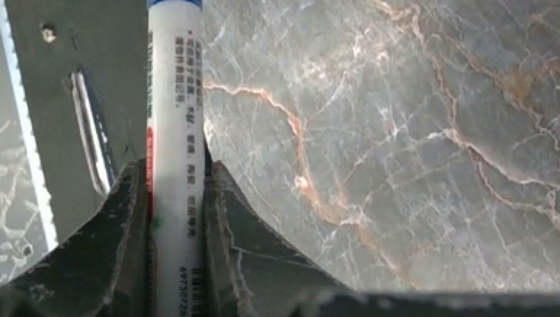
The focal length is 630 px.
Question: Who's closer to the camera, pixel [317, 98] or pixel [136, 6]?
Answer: pixel [317, 98]

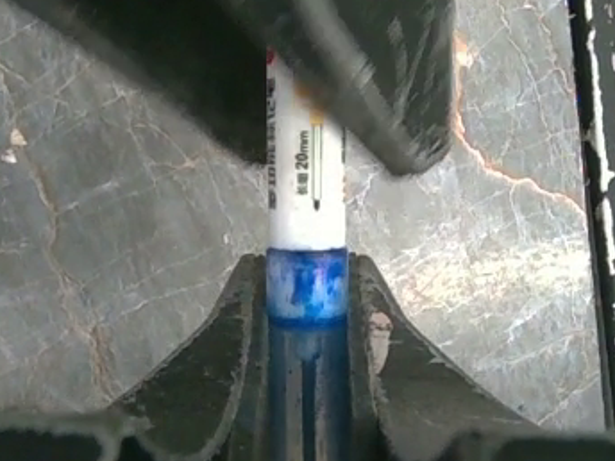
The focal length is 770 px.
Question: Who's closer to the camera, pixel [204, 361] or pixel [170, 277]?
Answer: pixel [204, 361]

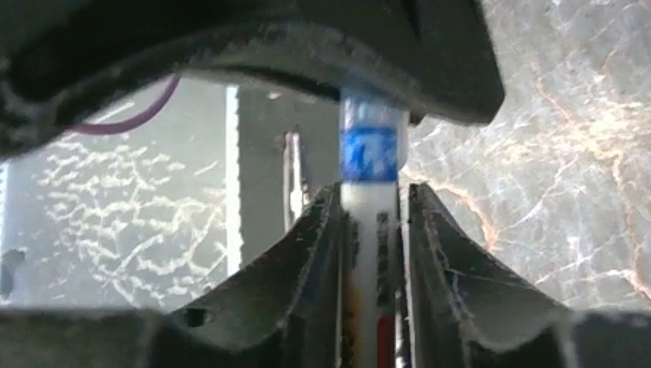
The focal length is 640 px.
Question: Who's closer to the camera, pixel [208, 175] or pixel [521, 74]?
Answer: pixel [521, 74]

